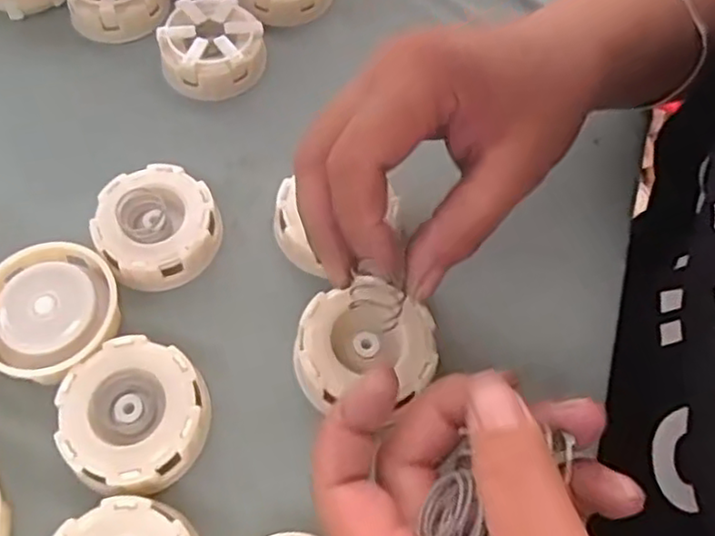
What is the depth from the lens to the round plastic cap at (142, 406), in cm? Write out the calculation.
Opposite edges: (132, 335), (132, 494)
Physical size across the view ≈ 6.7 cm
Size in the image = 494 - 335 = 159 px
Focal length ≈ 670 px
Depth = focal length · physical size / size in the image = 670 · 6.7 / 159 = 28.2 cm
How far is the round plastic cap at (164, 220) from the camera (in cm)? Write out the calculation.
Opposite edges: (89, 227), (222, 227)
Physical size across the view ≈ 6.7 cm
Size in the image = 222 - 89 = 133 px
Depth = focal length · physical size / size in the image = 670 · 6.7 / 133 = 33.8 cm
